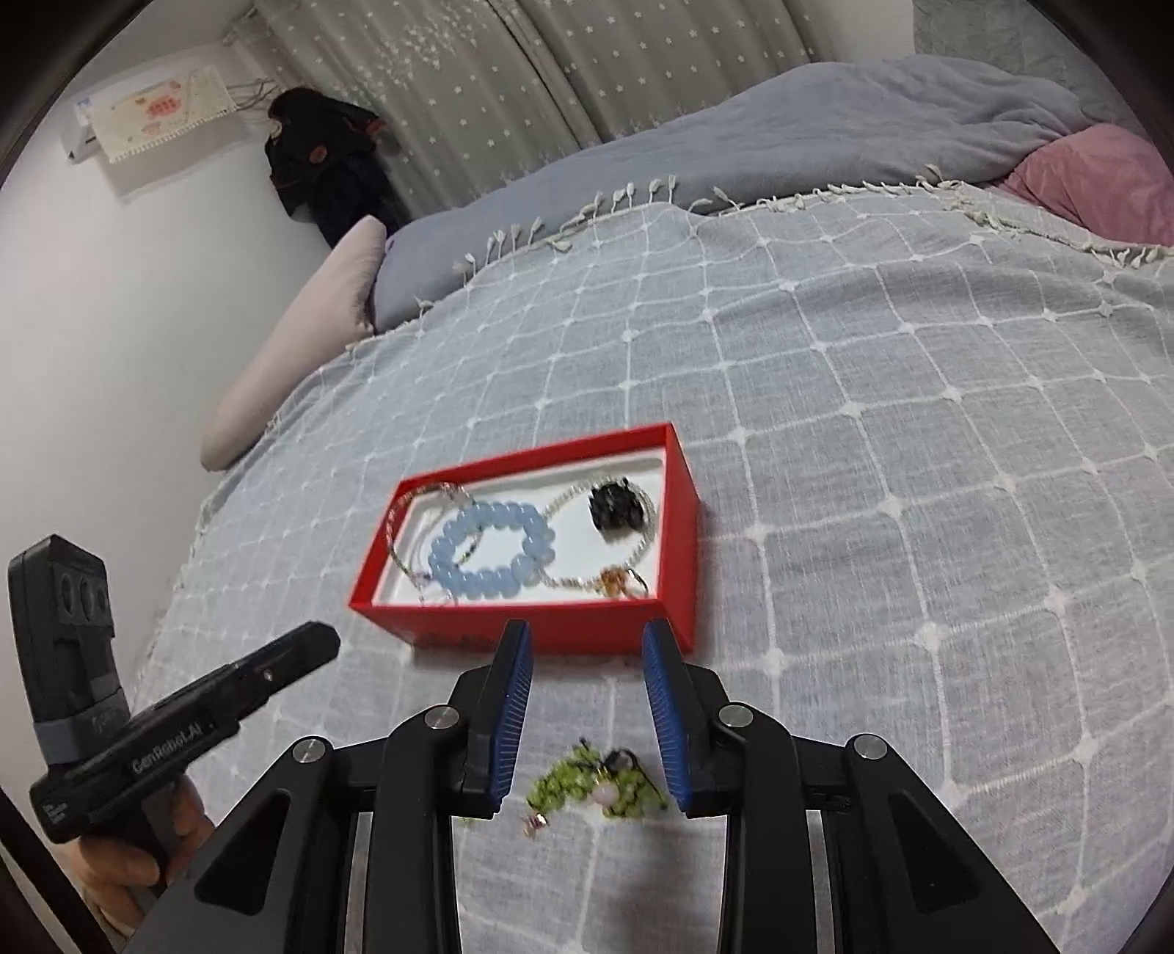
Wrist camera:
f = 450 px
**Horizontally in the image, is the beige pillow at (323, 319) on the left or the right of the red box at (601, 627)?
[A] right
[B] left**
B

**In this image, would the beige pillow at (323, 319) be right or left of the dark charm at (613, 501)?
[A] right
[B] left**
B

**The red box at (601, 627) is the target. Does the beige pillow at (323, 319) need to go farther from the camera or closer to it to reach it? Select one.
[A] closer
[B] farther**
A

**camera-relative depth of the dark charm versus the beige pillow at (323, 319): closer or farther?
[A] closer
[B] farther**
A

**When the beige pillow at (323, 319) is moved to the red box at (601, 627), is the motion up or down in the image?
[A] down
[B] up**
A

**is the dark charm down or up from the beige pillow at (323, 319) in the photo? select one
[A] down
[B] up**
A

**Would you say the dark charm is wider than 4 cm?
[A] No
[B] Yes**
A

